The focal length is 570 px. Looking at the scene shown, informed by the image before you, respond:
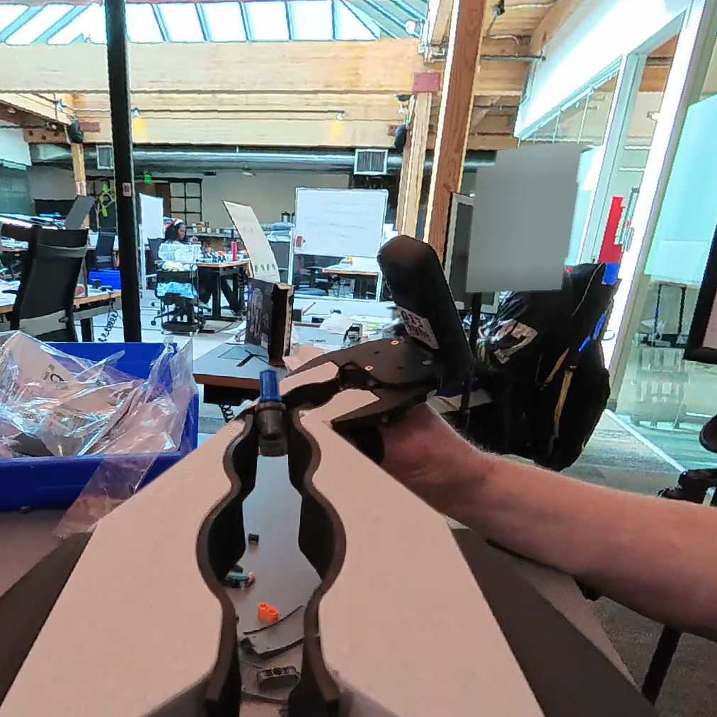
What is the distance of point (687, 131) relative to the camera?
12.966ft

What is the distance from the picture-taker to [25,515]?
0.445m

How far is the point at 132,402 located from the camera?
1.869 feet

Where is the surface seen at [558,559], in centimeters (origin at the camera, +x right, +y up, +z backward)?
(16.0, -16.8, -47.1)

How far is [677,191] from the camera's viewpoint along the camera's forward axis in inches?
155.15

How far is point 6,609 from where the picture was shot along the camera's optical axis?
0.222 feet

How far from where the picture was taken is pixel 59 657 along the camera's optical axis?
0.061 metres

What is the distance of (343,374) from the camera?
0.447 m

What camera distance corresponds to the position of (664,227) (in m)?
3.989

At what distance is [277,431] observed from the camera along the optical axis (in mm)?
134

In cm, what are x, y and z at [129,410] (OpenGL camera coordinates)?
(-24.1, -5.5, -56.6)
